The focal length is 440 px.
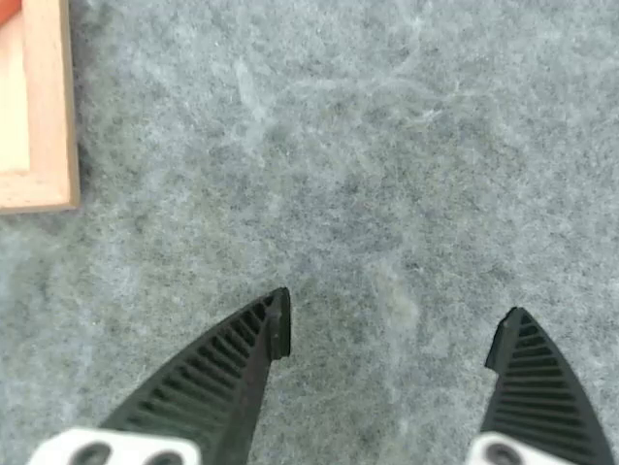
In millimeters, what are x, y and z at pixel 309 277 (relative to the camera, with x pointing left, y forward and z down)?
(0, 144, 15)

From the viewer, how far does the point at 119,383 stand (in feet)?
0.418

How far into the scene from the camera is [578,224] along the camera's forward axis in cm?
17.3

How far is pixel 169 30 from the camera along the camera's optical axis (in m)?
0.144

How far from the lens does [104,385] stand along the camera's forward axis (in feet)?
0.414

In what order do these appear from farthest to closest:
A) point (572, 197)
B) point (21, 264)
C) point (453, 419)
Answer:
point (572, 197)
point (453, 419)
point (21, 264)

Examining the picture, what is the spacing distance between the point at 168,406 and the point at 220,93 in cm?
10.0

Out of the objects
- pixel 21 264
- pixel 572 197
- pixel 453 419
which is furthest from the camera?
pixel 572 197

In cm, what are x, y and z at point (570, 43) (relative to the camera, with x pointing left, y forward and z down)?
(-11.0, 18.3, -8.0)

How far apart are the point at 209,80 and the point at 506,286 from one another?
0.422 ft

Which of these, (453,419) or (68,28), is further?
(453,419)

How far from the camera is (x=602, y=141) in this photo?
0.594 feet

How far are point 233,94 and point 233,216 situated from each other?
0.041m

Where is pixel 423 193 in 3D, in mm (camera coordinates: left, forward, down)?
(-41, 158, -14)

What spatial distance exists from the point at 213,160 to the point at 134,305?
1.98 inches

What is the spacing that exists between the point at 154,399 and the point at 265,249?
0.065 metres

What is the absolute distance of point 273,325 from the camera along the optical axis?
0.380ft

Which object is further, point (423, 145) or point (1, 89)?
point (423, 145)

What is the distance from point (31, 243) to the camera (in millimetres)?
126

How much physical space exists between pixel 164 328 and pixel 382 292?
0.233 ft

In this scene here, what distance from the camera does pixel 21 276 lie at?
0.125 metres

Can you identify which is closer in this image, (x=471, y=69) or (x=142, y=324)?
(x=142, y=324)

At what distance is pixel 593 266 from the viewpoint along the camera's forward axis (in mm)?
173
